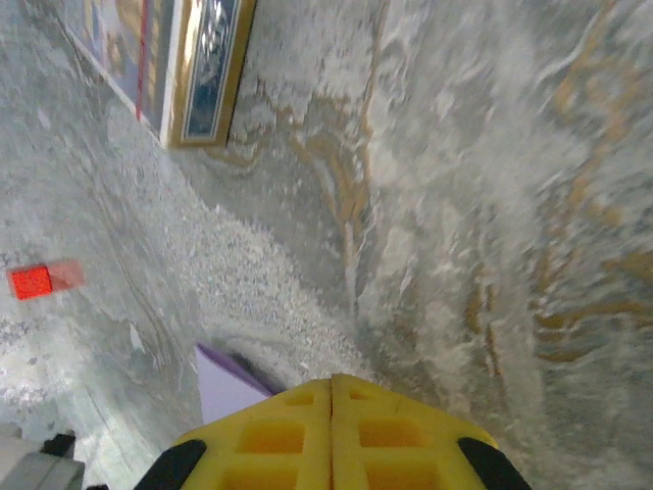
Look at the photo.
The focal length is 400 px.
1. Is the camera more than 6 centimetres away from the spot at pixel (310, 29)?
Yes
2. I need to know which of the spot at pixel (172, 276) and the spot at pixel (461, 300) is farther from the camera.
That would be the spot at pixel (172, 276).
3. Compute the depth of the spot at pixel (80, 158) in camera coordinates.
24.0 centimetres from the camera.
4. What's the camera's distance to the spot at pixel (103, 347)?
Somewhere near 30.4 centimetres.
